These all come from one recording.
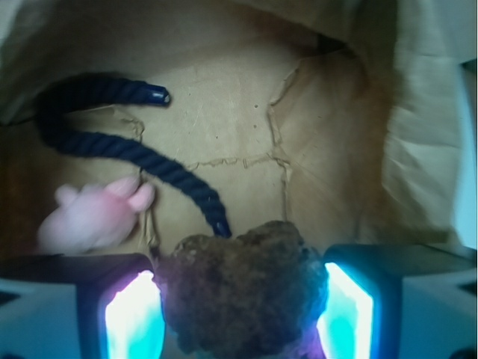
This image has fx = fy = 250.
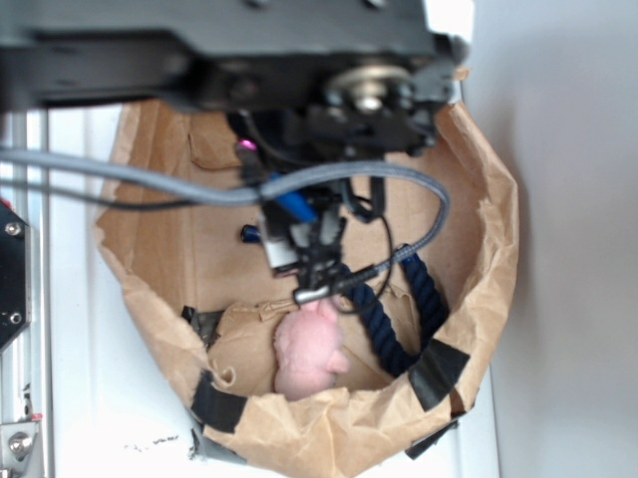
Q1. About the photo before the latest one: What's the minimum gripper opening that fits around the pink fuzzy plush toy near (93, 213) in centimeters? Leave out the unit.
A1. 4.2

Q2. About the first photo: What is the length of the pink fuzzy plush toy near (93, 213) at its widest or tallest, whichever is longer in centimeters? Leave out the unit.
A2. 6.9

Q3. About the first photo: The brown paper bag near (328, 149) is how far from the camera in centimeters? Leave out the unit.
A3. 18.4

